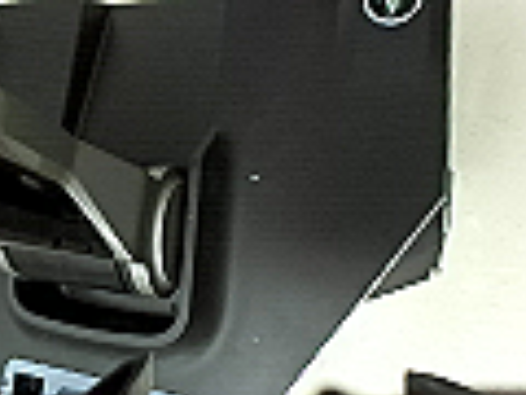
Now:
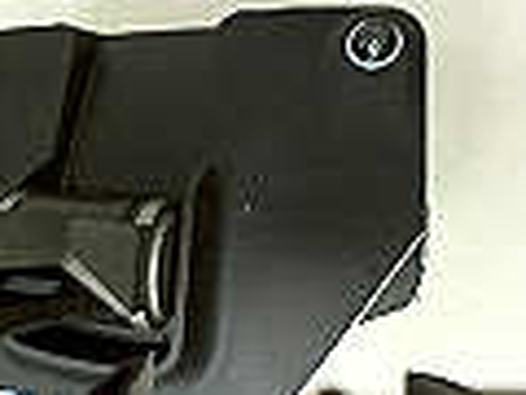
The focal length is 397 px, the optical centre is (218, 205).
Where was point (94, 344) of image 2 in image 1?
[102, 314]
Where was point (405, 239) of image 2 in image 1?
[426, 201]
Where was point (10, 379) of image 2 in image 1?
[21, 348]
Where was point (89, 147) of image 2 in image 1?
[98, 118]
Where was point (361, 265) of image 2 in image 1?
[377, 231]
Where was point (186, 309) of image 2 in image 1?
[193, 277]
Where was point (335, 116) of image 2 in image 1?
[350, 76]
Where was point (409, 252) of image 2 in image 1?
[431, 214]
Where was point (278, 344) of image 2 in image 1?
[288, 313]
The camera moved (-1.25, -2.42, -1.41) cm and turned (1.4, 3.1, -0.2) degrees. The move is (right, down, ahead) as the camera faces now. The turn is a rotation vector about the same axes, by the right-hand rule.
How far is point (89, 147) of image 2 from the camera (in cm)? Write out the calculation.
Match in image 1: (98, 118)
Lens distortion: small
Without the rotation = (98, 118) rotated by (-1.4, -3.1, 0.2) degrees = (75, 126)
Parallax in y = 126 - 147 = -21 px
Pixels from centre = 126 - 205 = -79 px
Depth = (focal length * move down - pixels from centre * move ahead) / parallax = (397 * (-2.42) - (-79) * (-1.41)) / (-21) = (-960.74 - 111.39) / (-21) = -1072.13 / (-21) = 51.1 cm
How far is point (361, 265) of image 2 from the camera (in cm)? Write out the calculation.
Match in image 1: (377, 231)
Lens distortion: small
Without the rotation = (377, 231) rotated by (-1.4, -3.1, 0.2) degrees = (353, 241)
Parallax in y = 241 - 265 = -24 px
Pixels from centre = 241 - 205 = 36 px
Depth = (focal length * move down - pixels from centre * move ahead) / parallax = (397 * (-2.42) - 36 * (-1.41)) / (-24) = (-960.74 - (-50.76)) / (-24) = -909.98 / (-24) = 37.9 cm
